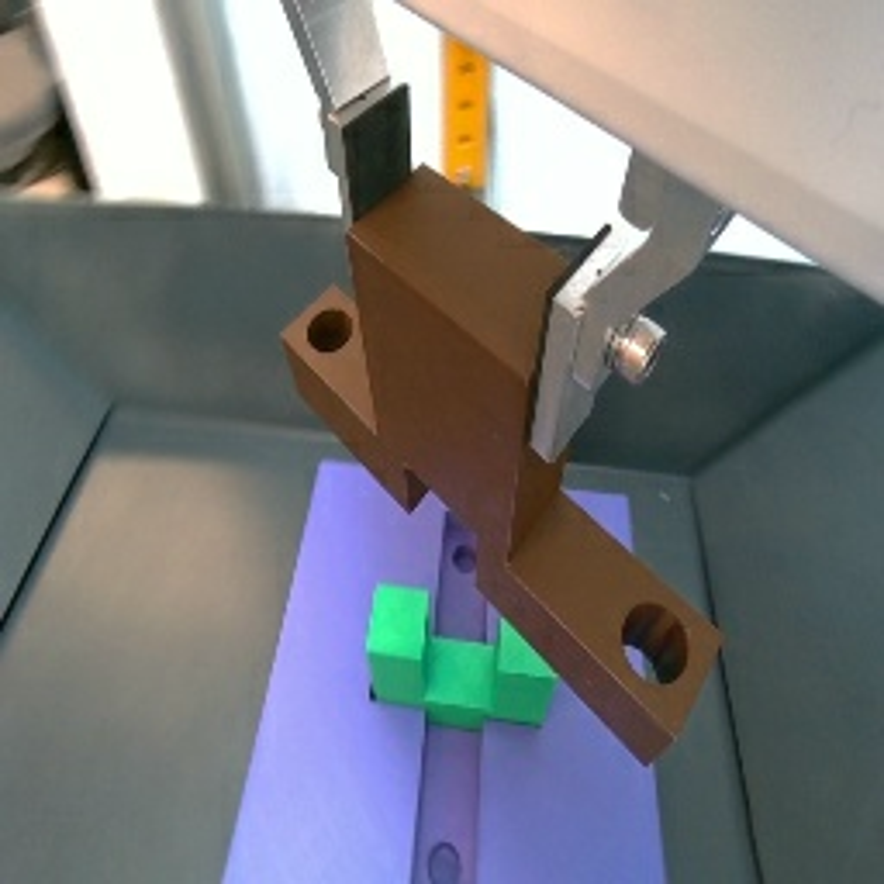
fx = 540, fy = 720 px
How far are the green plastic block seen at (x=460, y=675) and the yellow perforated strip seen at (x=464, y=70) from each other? Looks like 306 mm.
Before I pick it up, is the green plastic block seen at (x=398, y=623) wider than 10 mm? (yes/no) yes
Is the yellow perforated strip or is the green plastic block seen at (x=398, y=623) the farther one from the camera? That's the yellow perforated strip.
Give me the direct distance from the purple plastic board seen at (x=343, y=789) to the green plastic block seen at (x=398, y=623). Estimated: 81 mm.
